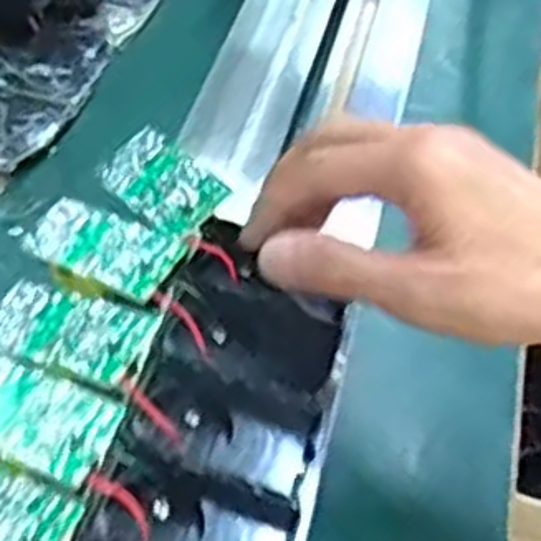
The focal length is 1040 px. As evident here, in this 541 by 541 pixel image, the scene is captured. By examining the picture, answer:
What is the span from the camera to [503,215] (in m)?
0.386

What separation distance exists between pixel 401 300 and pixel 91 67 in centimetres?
34.1

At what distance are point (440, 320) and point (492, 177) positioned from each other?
0.055 meters

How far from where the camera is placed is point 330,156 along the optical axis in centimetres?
41.9

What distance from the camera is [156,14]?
0.713m

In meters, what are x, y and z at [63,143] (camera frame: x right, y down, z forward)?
(-0.123, -0.076, 0.610)

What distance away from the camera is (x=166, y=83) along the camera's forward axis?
663 millimetres

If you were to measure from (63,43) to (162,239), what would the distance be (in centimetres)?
28.2

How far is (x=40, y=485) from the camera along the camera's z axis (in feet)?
1.154

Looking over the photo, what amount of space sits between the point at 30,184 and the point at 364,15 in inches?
10.07

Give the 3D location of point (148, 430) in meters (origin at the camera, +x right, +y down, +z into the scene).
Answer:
(-0.047, 0.061, 0.399)

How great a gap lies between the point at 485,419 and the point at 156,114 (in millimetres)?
265

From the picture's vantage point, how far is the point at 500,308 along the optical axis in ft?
1.257

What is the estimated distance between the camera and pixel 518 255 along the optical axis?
0.382 m

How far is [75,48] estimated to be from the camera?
2.185 feet

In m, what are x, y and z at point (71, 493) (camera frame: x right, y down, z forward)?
(-0.067, 0.075, 0.353)

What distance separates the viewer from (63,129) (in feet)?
2.011

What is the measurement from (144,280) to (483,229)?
0.135 metres
